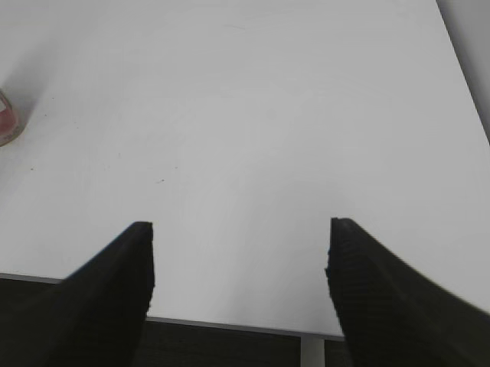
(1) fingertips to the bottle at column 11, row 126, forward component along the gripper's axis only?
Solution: About 0.287 m, forward only.
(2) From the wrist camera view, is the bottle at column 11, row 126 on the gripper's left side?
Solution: yes
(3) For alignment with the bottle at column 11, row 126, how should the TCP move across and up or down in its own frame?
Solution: Shift 0.238 m left and 0.050 m down.
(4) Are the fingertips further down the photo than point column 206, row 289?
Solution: No.
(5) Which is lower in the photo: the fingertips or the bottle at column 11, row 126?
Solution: The fingertips are lower in the photo.
